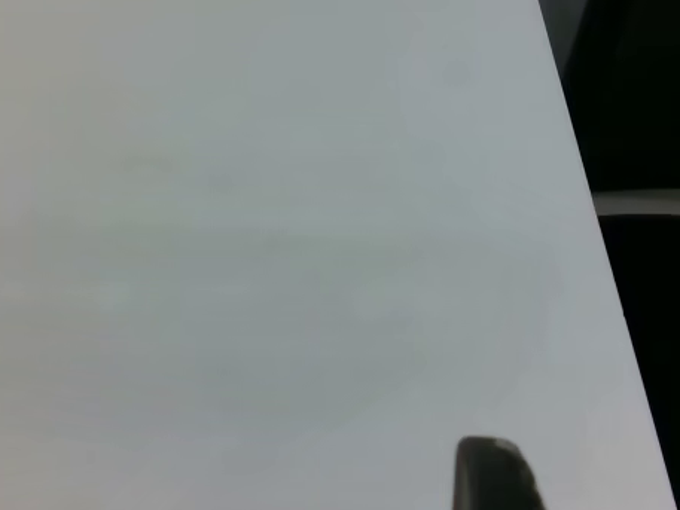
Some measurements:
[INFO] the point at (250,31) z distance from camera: 63cm
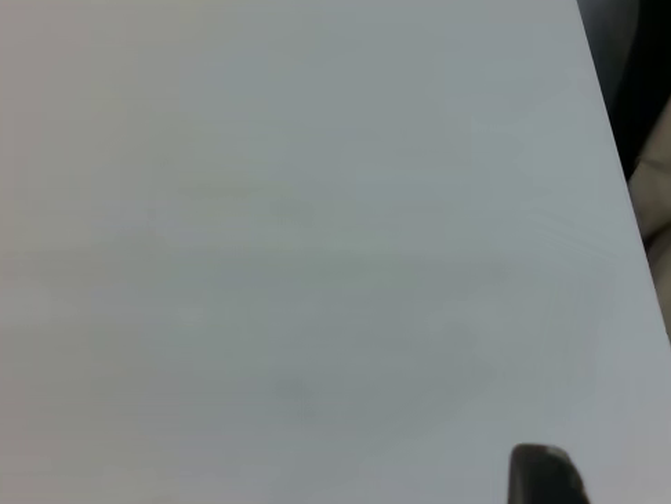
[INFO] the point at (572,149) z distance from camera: 61cm
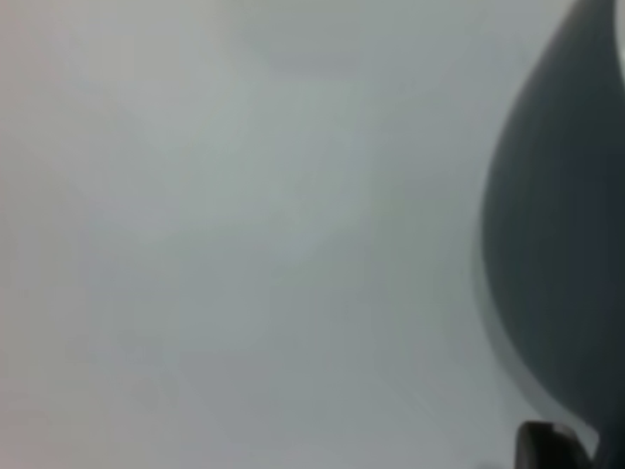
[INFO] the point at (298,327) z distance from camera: 19cm
